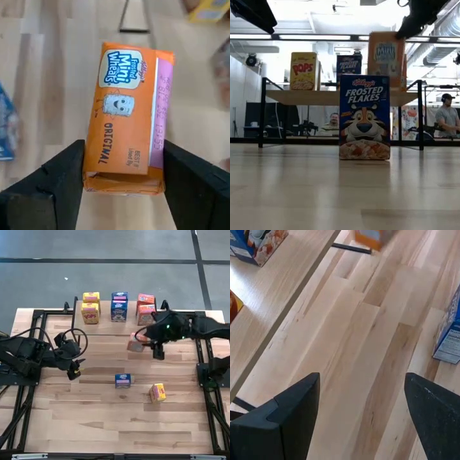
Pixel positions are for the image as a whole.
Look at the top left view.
**Question:** the orange cereal box @ (128, 117) how wide
In mm, please. Roughly is fine.
**Answer:** ~34 mm.

**Question:** I'm curious how long the orange cereal box @ (128, 117) is. In mm, please. Roughly is fine.
**Answer:** ~72 mm.

**Question:** Please tell me the depth of the orange cereal box @ (128, 117) as seen from the camera. In mm, please. Roughly is fine.
**Answer:** ~96 mm.

